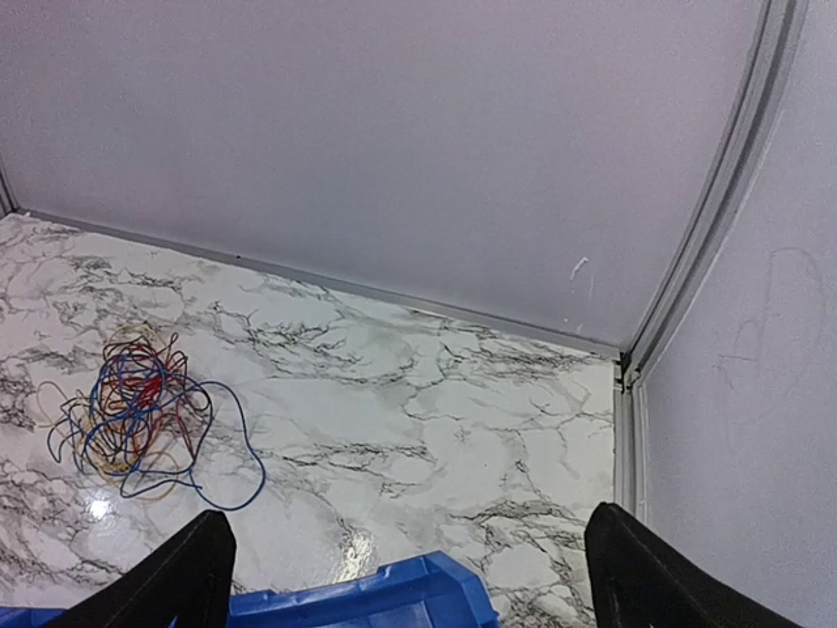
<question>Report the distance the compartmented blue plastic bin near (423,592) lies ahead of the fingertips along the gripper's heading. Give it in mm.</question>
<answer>93 mm forward.</answer>
